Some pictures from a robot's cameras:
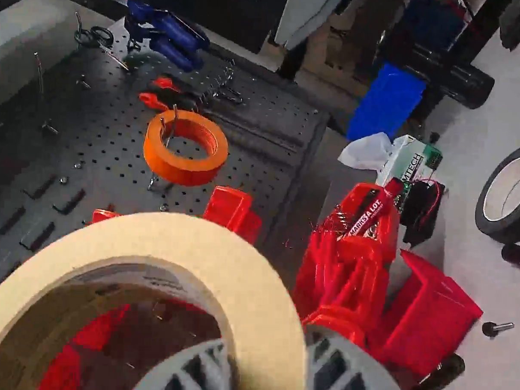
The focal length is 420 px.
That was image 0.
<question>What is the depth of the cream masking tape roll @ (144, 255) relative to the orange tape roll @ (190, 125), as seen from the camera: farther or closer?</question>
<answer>closer</answer>
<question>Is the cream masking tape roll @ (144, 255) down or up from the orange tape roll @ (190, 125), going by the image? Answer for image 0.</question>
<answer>down</answer>
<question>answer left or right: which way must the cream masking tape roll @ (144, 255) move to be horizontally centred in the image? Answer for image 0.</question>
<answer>right</answer>
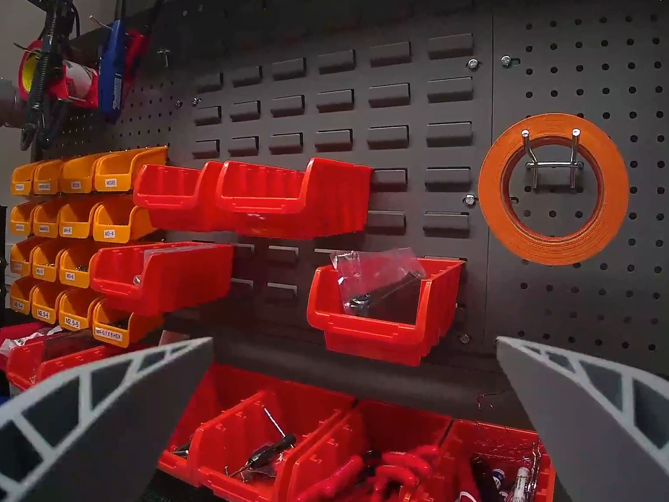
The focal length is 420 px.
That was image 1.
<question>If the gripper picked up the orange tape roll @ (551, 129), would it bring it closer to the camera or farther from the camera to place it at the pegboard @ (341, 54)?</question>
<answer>farther</answer>
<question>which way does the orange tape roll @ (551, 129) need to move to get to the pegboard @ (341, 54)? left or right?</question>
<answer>left</answer>
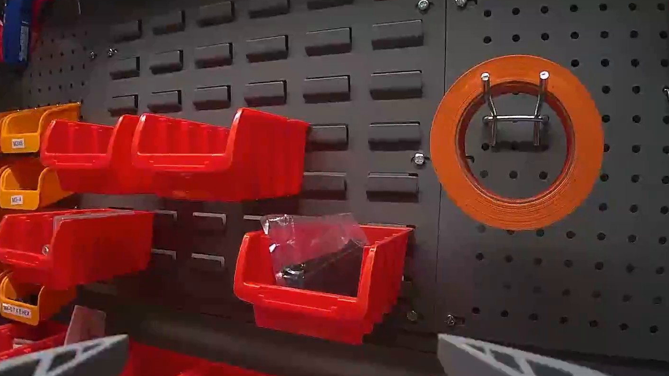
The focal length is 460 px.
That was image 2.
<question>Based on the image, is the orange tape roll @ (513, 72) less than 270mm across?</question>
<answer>yes</answer>
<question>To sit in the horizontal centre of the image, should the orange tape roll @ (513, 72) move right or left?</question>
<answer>left</answer>
